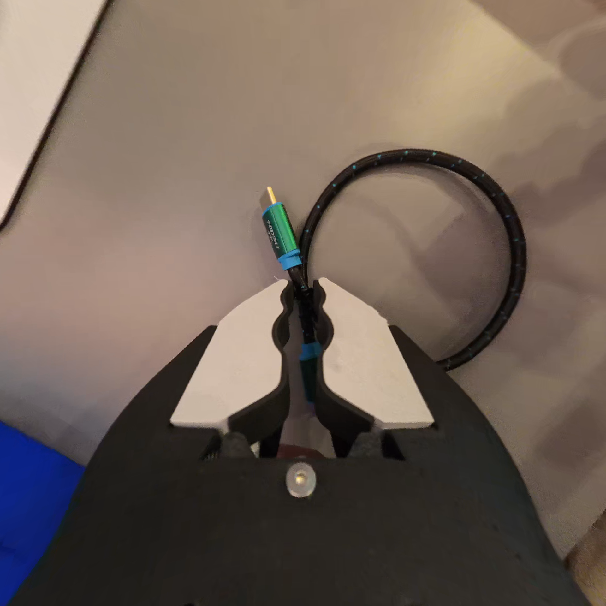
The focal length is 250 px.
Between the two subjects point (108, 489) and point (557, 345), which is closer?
point (108, 489)

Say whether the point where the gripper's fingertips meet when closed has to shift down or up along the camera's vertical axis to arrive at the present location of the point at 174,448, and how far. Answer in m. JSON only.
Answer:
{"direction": "down", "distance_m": 0.043}

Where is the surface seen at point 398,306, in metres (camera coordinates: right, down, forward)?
(0.057, 0.002, 0.152)

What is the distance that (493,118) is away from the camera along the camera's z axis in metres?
0.141

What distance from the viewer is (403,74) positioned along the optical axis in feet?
0.455

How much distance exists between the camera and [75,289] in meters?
0.150

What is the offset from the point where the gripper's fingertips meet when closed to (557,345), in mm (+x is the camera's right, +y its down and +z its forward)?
(154, 36, 11)

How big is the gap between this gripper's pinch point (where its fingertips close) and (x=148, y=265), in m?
0.092

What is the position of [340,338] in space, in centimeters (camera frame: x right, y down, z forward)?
(1.3, 1.2, 8.8)

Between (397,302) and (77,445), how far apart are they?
0.219 meters

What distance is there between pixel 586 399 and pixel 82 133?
1.101 ft

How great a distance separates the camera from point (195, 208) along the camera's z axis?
146mm

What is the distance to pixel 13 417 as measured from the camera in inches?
6.24

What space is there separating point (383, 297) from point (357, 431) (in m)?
0.099

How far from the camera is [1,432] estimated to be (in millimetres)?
153

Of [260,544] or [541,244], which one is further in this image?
[541,244]

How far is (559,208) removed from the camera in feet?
0.479

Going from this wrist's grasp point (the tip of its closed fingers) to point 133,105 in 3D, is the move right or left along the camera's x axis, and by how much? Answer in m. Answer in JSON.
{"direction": "left", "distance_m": 0.093}

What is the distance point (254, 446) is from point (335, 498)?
12.0cm

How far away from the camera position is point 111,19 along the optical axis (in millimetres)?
135

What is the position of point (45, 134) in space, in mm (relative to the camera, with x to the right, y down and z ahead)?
(-143, -93, 141)

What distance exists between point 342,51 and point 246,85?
0.181 ft

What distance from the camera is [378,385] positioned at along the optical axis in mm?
72

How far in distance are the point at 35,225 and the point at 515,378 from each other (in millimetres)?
299

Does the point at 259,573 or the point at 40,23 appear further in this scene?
the point at 40,23
